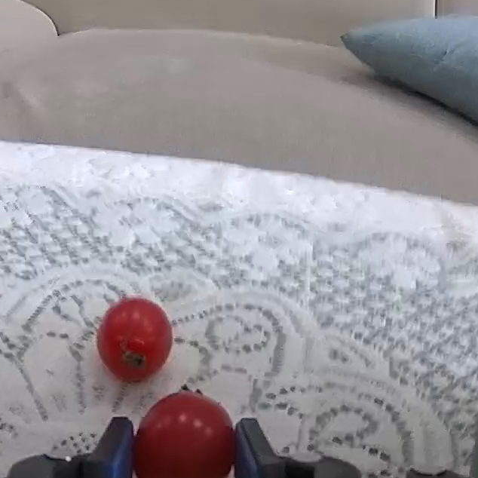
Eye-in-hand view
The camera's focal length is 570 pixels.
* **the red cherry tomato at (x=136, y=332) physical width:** 3 centimeters
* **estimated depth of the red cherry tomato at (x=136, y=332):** 20 centimeters
